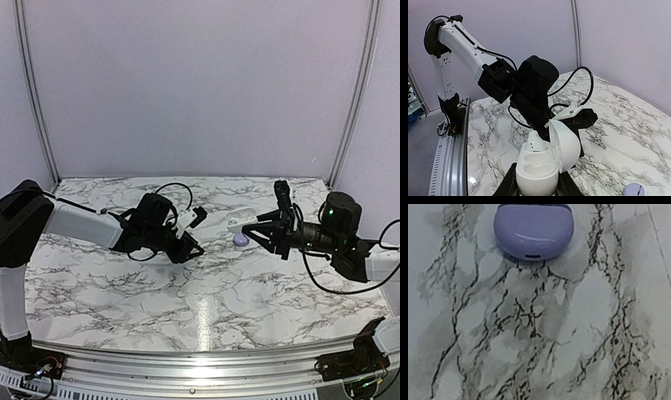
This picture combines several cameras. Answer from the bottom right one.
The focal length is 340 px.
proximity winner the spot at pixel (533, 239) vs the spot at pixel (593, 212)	the spot at pixel (533, 239)
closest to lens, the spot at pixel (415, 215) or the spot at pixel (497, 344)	the spot at pixel (497, 344)
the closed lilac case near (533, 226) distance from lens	0.19 m
